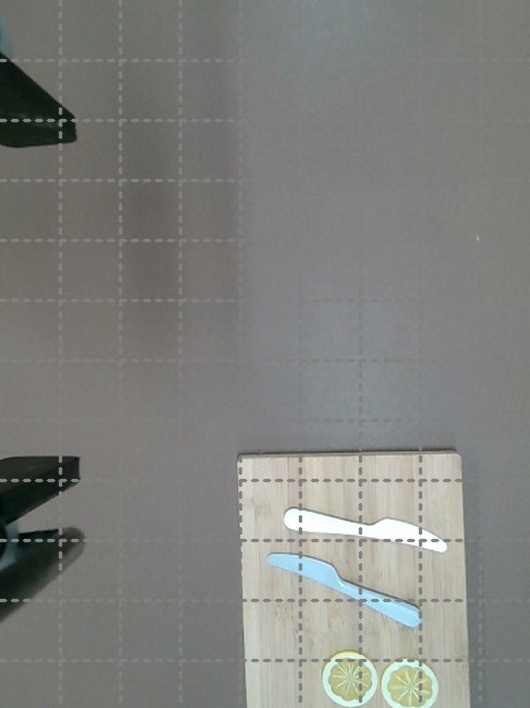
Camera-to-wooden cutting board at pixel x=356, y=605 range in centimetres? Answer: Close to 57.4 centimetres.
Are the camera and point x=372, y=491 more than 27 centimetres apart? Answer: Yes.
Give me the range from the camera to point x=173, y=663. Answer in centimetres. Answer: Approximately 60.2 centimetres.
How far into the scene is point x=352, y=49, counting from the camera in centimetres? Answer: I'd estimate 56.7 centimetres.
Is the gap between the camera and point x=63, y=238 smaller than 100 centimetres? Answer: Yes.
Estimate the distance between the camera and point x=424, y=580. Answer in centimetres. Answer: The camera is 56.8 centimetres from point x=424, y=580.
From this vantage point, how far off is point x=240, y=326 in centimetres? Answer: It's 58.5 centimetres away.
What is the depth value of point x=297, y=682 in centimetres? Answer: Its depth is about 58.3 centimetres.
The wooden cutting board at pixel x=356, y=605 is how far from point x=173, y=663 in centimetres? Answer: Estimated: 21.8 centimetres.
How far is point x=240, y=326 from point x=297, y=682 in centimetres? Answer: approx 39.3 centimetres
